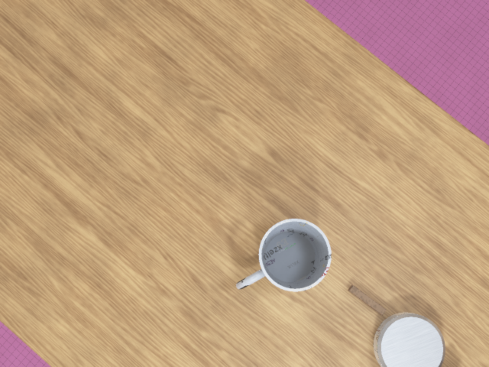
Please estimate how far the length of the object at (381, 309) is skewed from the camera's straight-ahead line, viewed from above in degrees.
50°.
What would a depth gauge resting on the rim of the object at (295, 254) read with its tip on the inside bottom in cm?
9.7cm.
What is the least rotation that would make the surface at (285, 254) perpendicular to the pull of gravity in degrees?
0°.
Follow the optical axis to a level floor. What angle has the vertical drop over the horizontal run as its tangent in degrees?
82°.
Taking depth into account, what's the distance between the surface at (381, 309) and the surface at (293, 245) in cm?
13.8cm.
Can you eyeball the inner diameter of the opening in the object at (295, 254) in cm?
7.8cm.
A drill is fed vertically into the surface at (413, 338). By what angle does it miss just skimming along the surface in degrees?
90°.
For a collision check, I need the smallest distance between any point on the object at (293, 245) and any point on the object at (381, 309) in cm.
5.0cm.
